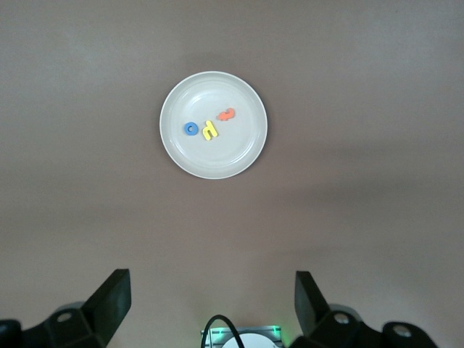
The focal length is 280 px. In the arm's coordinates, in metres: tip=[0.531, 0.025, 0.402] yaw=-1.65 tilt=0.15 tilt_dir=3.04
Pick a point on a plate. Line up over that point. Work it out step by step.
Plate: at (213, 119)
Where the gripper would land: (226, 151)
Offset right in the image ≈ -0.025 m
Offset up in the image ≈ 0.061 m
Image right, in the arm's axes = (cos(yaw), sin(yaw)) = (cos(-1.65), sin(-1.65)) = (-0.079, -0.997)
Image up, in the arm's axes = (-sin(yaw), cos(yaw)) = (0.997, -0.079)
Move = offset right × image right + offset up × image up = -0.025 × (-0.079, -0.997) + 0.061 × (0.997, -0.079) = (0.063, 0.020) m
Target = tip + move = (0.531, 0.025) + (0.063, 0.020) = (0.594, 0.045) m
Length of the move = √(0.063² + 0.020²) = 0.066 m
Lined up before moving (within 0.02 m)? 0.066 ≥ 0.02, so no
